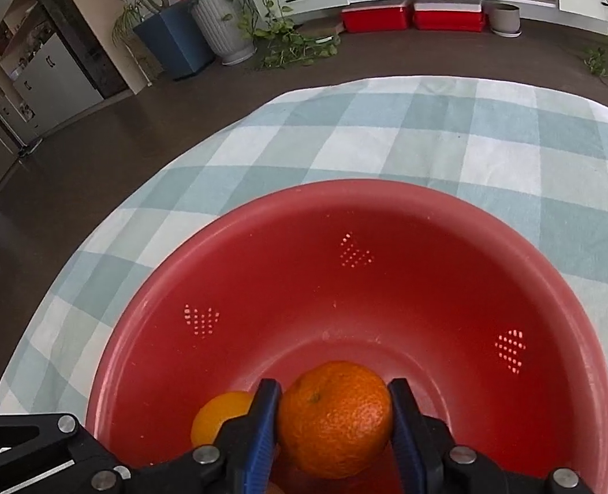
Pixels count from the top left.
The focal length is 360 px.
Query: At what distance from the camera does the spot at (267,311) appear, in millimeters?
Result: 167 mm
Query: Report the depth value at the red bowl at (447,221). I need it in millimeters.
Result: 119 mm
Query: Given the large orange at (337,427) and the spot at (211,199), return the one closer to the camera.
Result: The large orange at (337,427)
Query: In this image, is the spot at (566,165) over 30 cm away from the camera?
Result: No
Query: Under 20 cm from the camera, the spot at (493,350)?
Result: Yes
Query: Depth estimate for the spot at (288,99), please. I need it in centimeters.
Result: 33.8 cm
